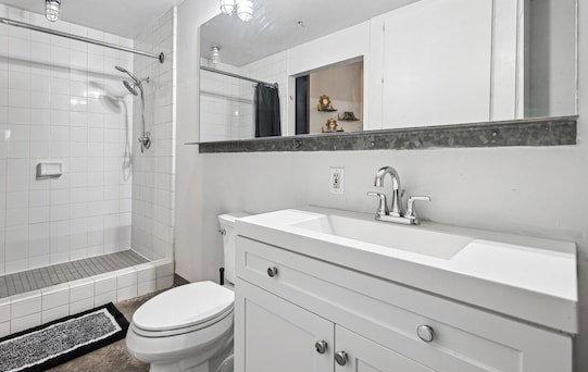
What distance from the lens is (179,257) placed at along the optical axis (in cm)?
227

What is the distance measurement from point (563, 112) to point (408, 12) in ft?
1.95

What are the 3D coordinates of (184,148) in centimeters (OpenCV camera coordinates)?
(-81, -28, 219)

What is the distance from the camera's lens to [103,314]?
1.91 m

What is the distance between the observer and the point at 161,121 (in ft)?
7.97

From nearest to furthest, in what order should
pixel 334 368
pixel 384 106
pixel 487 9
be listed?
pixel 334 368 → pixel 487 9 → pixel 384 106

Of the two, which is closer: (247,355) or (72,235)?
(247,355)

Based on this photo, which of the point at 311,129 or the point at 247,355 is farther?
the point at 311,129

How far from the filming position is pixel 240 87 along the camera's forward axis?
5.81 ft

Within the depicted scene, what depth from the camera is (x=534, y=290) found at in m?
0.53

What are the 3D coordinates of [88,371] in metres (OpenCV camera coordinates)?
(-1.02, 0.92, 1.44)

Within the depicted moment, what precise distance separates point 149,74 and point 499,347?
2.91m

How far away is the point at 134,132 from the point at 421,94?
269 centimetres

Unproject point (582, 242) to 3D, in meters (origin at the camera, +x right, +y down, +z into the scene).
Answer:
(0.72, 0.14, 0.81)

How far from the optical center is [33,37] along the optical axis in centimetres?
232

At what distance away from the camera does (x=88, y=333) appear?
67.7 inches

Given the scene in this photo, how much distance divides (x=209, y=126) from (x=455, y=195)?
1.50 metres

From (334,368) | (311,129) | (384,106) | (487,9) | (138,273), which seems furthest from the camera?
(138,273)

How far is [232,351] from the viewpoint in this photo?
1489 millimetres

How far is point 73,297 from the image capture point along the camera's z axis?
188 cm

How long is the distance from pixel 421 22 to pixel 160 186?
84.8 inches

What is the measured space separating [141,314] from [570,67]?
1.62 metres

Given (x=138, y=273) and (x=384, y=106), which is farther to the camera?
(x=138, y=273)
